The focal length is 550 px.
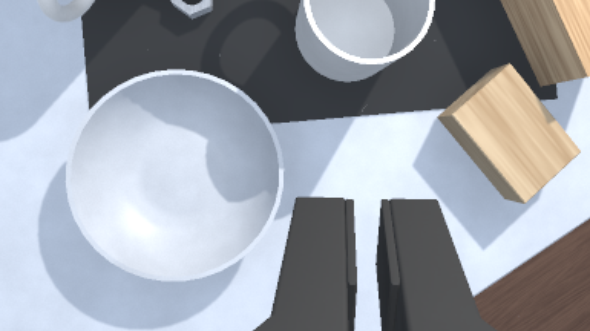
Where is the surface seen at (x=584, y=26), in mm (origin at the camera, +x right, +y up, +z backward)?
(186, 89, -336)

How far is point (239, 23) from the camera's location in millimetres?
388

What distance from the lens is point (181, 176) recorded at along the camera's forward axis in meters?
0.387

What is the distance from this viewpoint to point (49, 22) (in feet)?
1.256

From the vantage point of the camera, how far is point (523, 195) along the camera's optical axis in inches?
14.50

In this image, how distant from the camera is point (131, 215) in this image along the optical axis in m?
0.381

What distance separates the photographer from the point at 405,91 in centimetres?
39.6

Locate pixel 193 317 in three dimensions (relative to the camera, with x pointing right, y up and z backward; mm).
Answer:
(-68, -104, -396)

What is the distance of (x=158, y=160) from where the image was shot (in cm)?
38.5

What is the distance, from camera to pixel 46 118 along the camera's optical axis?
0.386 metres
